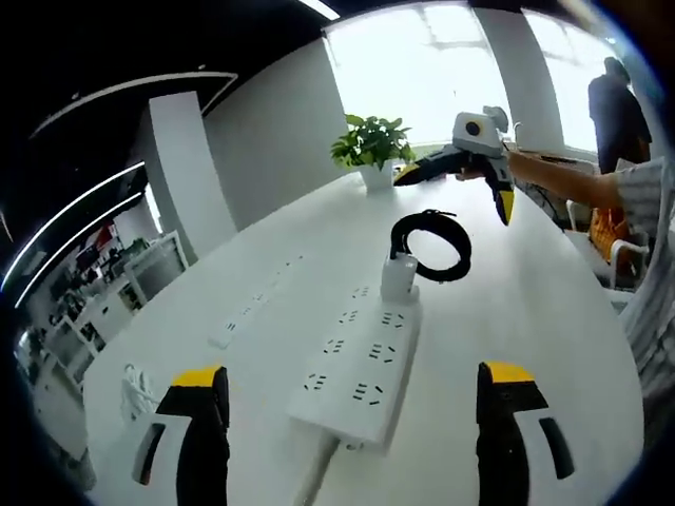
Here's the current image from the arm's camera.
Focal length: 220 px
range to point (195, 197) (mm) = 2134
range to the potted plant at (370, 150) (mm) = 832
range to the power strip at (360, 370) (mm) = 186
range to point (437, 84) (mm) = 1510
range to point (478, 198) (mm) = 581
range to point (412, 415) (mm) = 159
